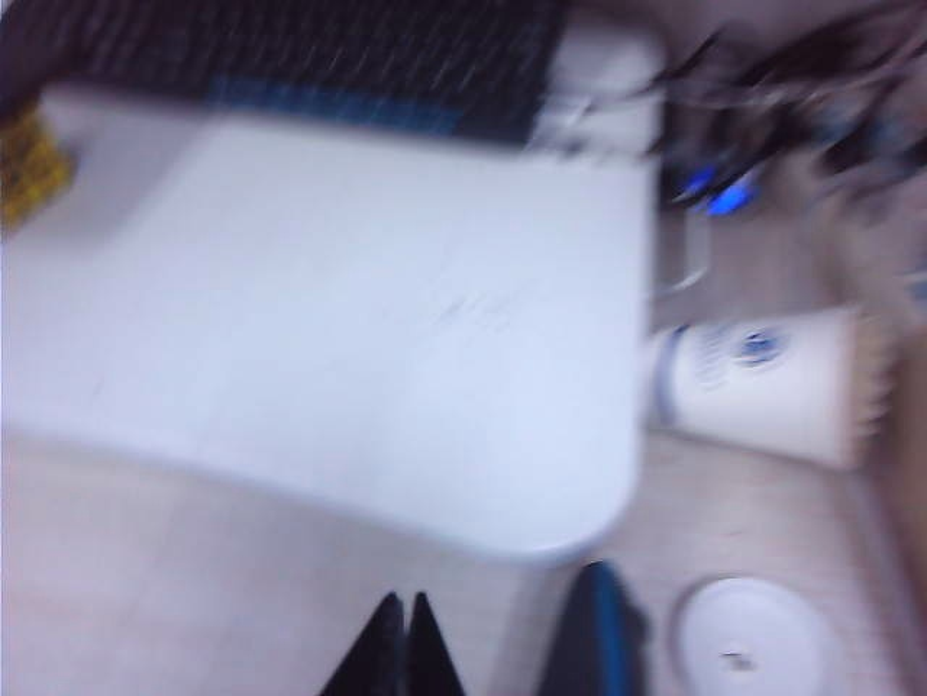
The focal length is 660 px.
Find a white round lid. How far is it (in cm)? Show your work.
Location: (745, 638)
Edges: (671, 636), (836, 636)
Span in the image = 836 - 671 = 165 px
True span: about 7.3 cm
Distance from the camera = focal length * true span / span in the image = 660 * 7.3 / 165 = 29.2 cm
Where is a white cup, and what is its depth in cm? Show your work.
Location: (761, 383)
Edges: (748, 446), (751, 320)
Span in the image = sqrt((751 - 748)^2 + (446 - 320)^2) = 126 px
True span: about 6.2 cm
Distance from the camera = focal length * true span / span in the image = 660 * 6.2 / 126 = 32.5 cm
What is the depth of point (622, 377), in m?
0.32
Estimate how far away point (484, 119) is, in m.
0.44
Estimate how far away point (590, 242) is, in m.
0.39
